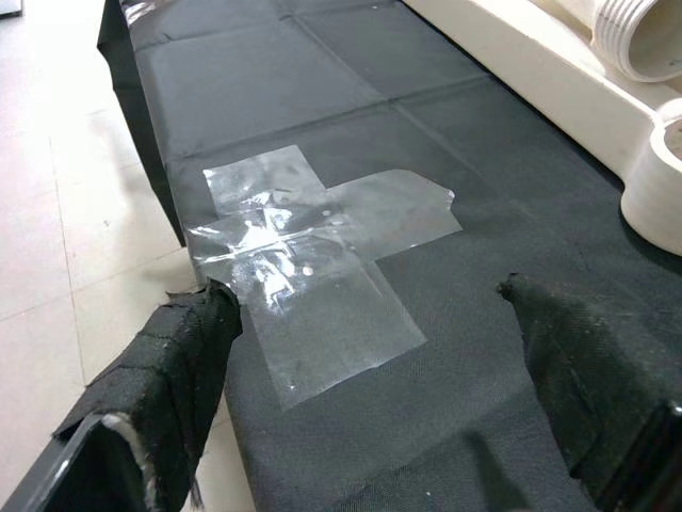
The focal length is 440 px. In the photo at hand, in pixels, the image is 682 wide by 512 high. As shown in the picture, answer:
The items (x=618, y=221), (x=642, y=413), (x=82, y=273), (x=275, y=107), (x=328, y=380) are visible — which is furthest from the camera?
(x=82, y=273)

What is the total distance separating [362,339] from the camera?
177mm

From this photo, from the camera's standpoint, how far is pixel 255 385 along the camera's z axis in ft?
0.553

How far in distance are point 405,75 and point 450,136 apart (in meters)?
0.086

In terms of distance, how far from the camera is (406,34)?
0.369 m

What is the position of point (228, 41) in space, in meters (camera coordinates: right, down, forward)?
(-0.102, -0.196, 0.390)

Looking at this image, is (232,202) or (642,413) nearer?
(642,413)

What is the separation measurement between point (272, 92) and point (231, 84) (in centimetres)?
3.8

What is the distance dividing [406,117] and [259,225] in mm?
127

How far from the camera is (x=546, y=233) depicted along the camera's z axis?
0.206 meters

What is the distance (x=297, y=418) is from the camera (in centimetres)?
15.7

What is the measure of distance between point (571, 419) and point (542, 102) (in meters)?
0.243

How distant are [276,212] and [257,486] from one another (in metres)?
0.132

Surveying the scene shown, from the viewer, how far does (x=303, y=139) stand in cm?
27.5

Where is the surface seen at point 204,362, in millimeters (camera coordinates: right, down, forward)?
(-26, 20, 80)

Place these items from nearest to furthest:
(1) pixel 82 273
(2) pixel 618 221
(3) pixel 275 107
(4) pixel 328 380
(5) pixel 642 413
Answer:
1. (5) pixel 642 413
2. (4) pixel 328 380
3. (2) pixel 618 221
4. (3) pixel 275 107
5. (1) pixel 82 273

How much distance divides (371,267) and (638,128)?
152mm

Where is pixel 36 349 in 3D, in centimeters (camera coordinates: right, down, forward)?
(-77.5, 23.6, 109.5)

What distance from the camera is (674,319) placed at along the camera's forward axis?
0.170m

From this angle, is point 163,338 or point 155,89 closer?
point 163,338

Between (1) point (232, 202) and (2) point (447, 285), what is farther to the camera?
(1) point (232, 202)

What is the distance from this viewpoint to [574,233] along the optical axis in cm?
20.4

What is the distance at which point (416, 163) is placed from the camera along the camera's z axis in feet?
0.820
